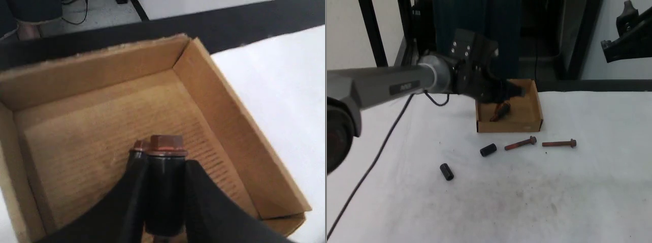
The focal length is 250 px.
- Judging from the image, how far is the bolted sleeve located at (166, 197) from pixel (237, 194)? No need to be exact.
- about 11 cm
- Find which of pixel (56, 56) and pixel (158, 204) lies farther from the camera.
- pixel (56, 56)
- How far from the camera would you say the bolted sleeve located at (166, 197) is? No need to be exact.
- about 11 cm
